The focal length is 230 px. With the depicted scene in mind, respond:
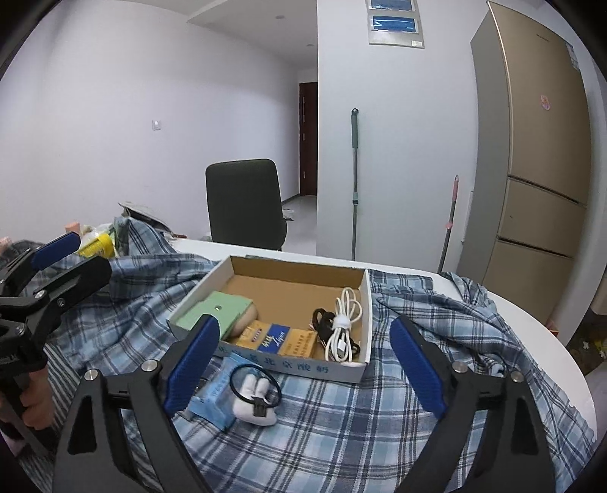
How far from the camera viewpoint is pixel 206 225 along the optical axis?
89.56 inches

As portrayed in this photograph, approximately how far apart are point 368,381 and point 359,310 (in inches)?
4.22

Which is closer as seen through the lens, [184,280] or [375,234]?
[184,280]

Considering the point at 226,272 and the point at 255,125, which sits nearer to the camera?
the point at 226,272

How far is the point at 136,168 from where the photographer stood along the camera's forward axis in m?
1.36

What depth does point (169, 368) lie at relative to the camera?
65 millimetres

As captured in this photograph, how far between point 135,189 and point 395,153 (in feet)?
5.94

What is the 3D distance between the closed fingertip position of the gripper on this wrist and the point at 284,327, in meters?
0.16

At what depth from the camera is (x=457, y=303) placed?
0.910 feet

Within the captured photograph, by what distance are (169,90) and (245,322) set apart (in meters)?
2.10

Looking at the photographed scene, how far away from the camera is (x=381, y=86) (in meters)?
1.01

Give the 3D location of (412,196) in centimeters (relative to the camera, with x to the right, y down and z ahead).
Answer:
(63.5, -33.0, 121.5)

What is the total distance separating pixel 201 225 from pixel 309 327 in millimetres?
2199

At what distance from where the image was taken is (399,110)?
1037mm

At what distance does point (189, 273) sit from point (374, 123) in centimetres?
123.9

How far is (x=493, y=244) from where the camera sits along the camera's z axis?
0.72 m

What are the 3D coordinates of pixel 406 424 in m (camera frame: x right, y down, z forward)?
(0.103, 0.169, 0.167)

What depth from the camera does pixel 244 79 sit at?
2190 millimetres

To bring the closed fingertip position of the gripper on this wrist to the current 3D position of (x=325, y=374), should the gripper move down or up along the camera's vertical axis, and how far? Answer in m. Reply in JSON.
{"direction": "down", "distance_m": 0.090}

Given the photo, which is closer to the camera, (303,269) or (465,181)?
(303,269)

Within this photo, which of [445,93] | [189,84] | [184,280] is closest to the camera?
[184,280]

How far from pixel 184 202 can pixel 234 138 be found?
1.00m

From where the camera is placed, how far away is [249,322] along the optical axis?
29.3 cm

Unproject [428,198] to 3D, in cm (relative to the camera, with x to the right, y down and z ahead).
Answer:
(72.6, -31.6, 118.0)

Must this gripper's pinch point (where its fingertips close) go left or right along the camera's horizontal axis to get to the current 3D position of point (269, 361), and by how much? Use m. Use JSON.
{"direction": "left", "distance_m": 0.036}

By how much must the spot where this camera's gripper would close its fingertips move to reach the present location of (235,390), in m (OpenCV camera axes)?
(-0.059, 0.083, 0.043)

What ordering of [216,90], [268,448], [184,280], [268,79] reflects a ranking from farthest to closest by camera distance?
[268,79] > [216,90] > [184,280] > [268,448]
